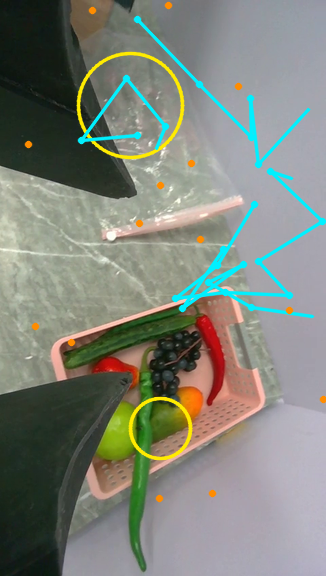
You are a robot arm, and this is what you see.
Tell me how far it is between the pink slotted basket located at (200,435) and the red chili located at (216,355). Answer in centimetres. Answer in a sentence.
That's roughly 13.5 cm.
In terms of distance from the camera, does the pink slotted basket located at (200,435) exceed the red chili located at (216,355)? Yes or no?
no
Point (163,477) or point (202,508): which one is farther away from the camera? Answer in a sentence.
Point (163,477) is deeper.
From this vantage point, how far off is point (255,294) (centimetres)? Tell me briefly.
Estimated at 59.7 cm.
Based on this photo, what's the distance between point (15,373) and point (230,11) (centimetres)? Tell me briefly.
64.2 cm
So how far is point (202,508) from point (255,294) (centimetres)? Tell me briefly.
~37.8 cm
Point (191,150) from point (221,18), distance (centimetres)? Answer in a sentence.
My estimate is 20.1 cm.
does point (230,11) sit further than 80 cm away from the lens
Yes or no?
no
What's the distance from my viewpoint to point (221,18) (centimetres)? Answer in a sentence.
The camera is 47.6 cm from point (221,18).
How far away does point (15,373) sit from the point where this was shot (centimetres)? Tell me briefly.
About 41.4 cm.
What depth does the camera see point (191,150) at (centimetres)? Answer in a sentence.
It's roughly 58.5 cm from the lens.
